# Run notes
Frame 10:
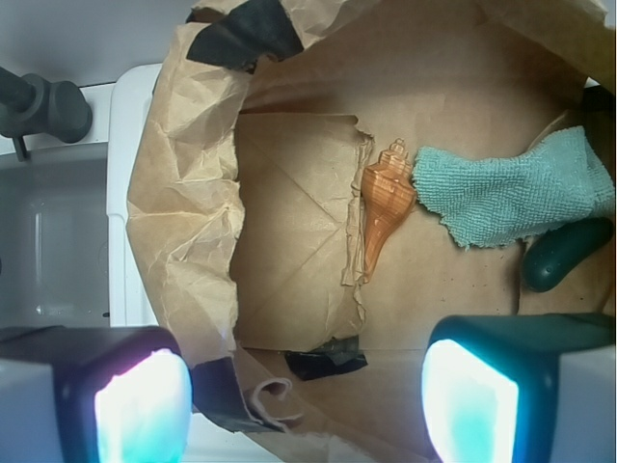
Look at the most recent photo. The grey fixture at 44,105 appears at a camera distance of 20.5 cm.
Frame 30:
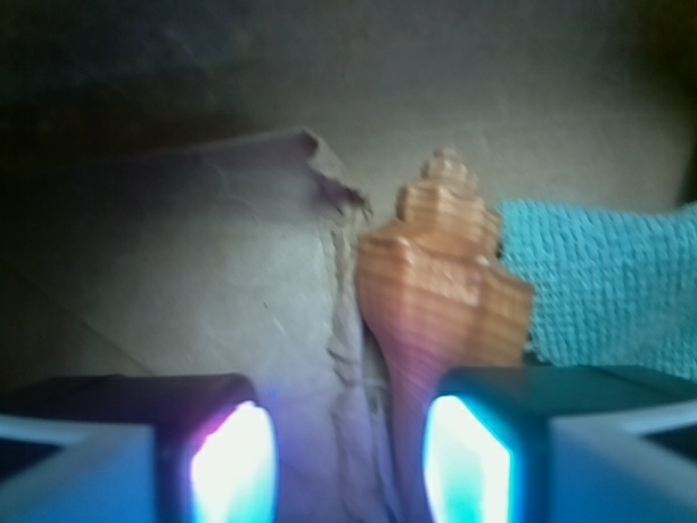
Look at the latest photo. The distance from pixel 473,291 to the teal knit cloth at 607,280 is 2.7 cm.
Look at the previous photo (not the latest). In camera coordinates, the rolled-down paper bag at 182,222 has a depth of 11.1 cm.
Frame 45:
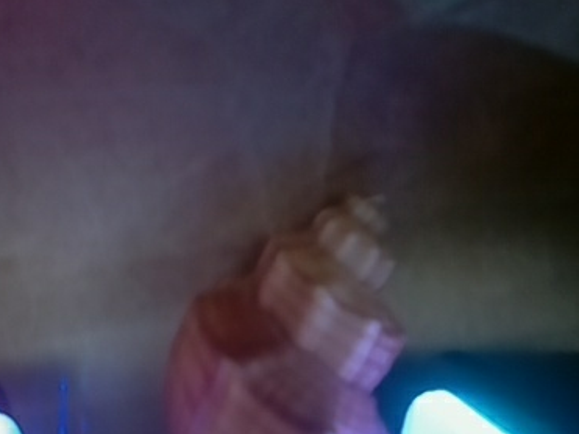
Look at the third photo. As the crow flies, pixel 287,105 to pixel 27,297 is 5.0 cm.
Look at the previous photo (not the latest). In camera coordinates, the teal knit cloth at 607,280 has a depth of 7.0 cm.
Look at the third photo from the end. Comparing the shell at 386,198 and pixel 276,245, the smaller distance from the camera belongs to the shell at 386,198.
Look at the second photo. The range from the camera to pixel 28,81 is 7.0 cm.
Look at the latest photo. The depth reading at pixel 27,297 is 7.4 cm.
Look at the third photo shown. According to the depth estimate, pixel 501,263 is 8.8 cm from the camera.
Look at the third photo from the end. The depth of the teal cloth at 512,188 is 16.5 cm.
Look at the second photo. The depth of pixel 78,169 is 7.7 cm.
